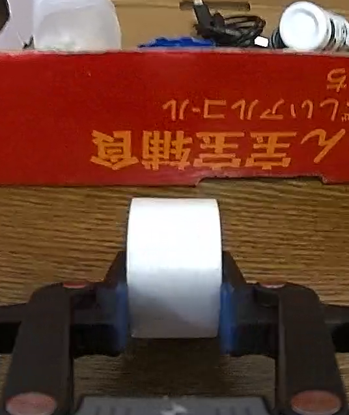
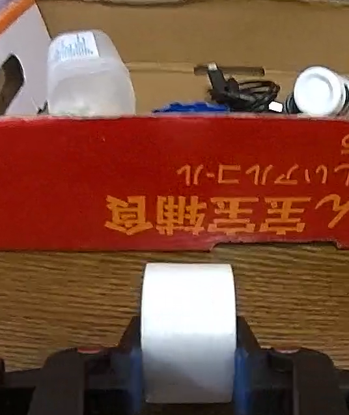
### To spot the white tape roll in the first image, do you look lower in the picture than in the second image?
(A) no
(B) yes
A

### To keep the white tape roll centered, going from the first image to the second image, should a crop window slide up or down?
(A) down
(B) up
A

